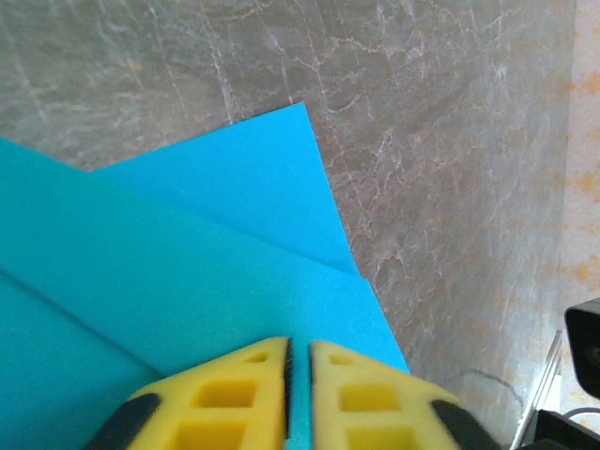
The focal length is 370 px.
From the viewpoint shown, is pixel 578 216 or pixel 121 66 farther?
pixel 578 216

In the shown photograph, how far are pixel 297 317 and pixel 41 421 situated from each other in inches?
2.23

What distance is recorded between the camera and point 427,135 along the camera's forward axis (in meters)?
0.164

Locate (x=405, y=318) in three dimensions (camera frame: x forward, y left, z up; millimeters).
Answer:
(160, -48, -40)

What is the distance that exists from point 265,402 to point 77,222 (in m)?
0.044

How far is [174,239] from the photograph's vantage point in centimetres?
7.3

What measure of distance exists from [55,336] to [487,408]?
0.315m

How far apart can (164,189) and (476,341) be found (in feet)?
0.791

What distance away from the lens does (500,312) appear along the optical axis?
288 mm

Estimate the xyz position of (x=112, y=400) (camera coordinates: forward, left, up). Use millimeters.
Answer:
(66, 33, -32)

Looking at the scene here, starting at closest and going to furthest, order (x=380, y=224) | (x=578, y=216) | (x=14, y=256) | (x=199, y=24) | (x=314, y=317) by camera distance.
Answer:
1. (x=14, y=256)
2. (x=199, y=24)
3. (x=314, y=317)
4. (x=380, y=224)
5. (x=578, y=216)

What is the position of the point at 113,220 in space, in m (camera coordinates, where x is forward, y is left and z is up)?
(0.064, 0.032, 0.001)

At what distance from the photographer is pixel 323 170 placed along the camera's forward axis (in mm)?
108

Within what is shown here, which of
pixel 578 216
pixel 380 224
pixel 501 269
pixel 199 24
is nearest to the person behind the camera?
pixel 199 24

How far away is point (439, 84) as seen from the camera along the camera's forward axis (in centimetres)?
17.0

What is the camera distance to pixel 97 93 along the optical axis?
0.063 m

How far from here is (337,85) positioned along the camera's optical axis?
114 mm

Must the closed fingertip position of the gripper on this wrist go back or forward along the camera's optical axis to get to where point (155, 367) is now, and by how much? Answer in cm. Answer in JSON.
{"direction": "back", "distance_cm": 2.3}

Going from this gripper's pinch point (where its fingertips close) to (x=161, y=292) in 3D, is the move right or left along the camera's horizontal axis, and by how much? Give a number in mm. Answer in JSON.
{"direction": "left", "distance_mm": 27}

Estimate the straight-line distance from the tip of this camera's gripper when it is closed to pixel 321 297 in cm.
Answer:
1.9

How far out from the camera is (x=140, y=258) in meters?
0.068

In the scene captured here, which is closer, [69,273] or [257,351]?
[69,273]

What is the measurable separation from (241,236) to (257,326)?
22mm

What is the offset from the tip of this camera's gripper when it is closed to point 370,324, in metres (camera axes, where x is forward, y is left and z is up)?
(0.029, -0.024, 0.002)

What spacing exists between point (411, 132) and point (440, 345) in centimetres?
11.4

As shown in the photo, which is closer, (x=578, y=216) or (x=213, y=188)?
(x=213, y=188)

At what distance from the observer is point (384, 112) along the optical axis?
135 mm
